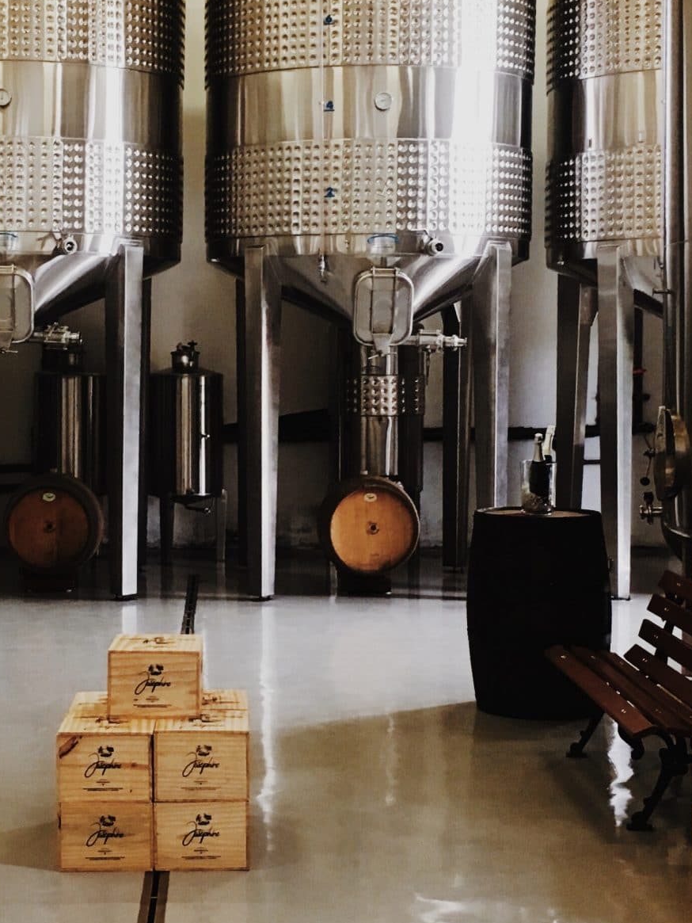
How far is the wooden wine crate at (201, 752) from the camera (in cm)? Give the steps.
Edges: (204, 690), (203, 800)
True size ~ 29.2 cm
Apparent size = sqrt((204 - 203)**2 + (800 - 690)**2) = 110 px
Focal length ~ 1650 px
Depth = focal length * true size / apparent size = 1650 * 29.2 / 110 = 438.0 cm
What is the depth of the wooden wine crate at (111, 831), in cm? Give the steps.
Edges: (58, 836), (152, 836)
True size ~ 24.9 cm
Apparent size = 152 - 58 = 94 px
Depth = focal length * true size / apparent size = 1650 * 24.9 / 94 = 437.1 cm
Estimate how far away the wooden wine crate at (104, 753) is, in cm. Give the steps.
Edges: (101, 691), (101, 801)
True size ~ 29.0 cm
Apparent size = 801 - 691 = 110 px
Depth = focal length * true size / apparent size = 1650 * 29.0 / 110 = 435.0 cm
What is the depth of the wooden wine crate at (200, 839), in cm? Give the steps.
Edges: (154, 834), (247, 834)
True size ~ 24.9 cm
Apparent size = 247 - 154 = 93 px
Depth = focal length * true size / apparent size = 1650 * 24.9 / 93 = 441.8 cm
